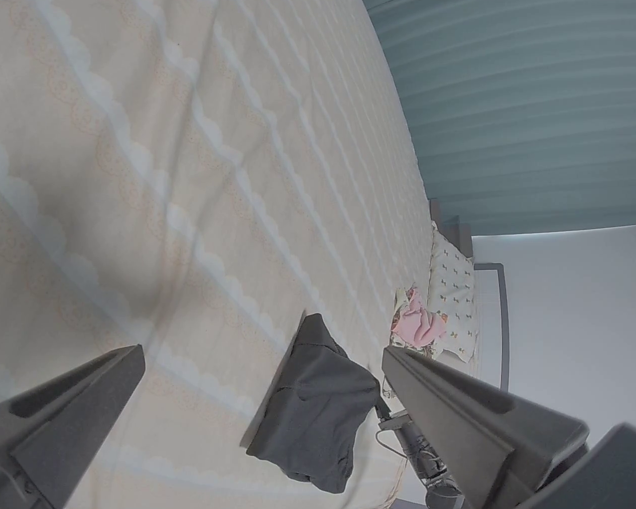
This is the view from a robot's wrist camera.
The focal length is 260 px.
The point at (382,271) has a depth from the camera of 604 millimetres.
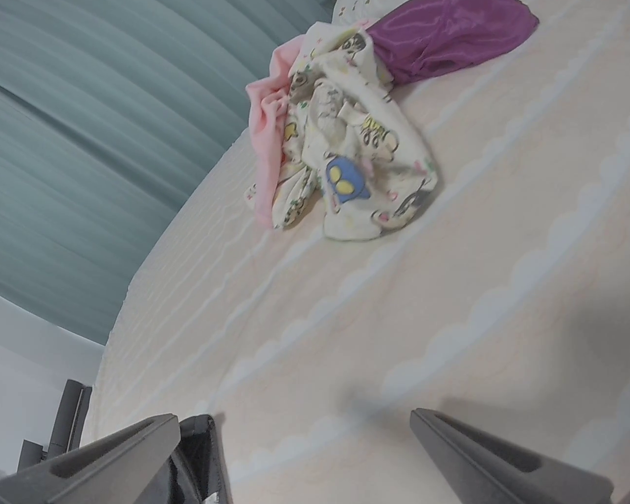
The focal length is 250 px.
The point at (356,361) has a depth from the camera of 143 millimetres.
